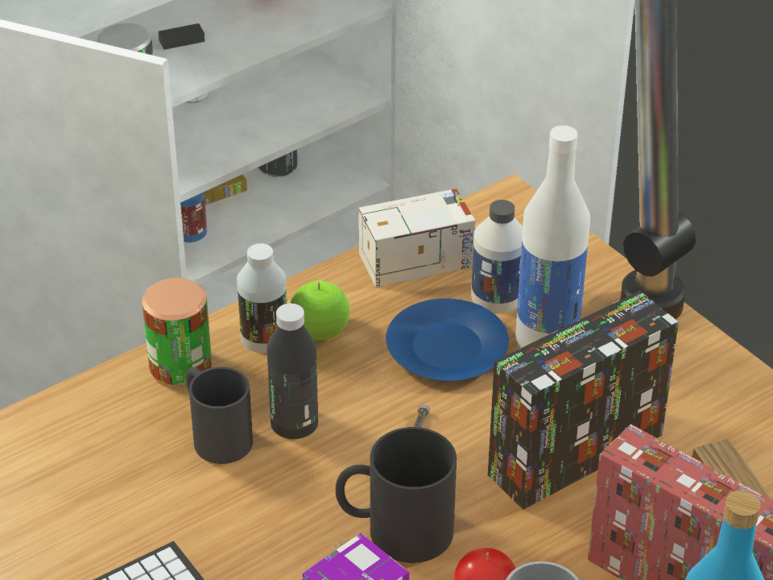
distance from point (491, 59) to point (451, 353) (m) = 0.87
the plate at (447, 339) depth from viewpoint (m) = 2.18
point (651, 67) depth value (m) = 2.02
